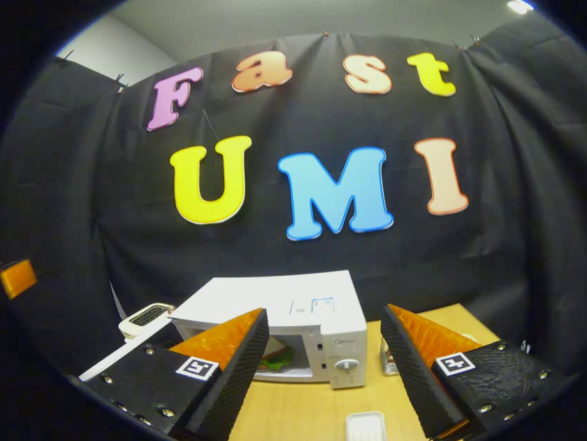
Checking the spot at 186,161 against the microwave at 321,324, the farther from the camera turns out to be the spot at 186,161.
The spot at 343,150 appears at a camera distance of 25.8in.
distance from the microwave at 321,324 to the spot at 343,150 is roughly 22.1in
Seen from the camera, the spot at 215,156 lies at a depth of 26.9in.
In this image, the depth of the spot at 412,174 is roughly 25.1in.
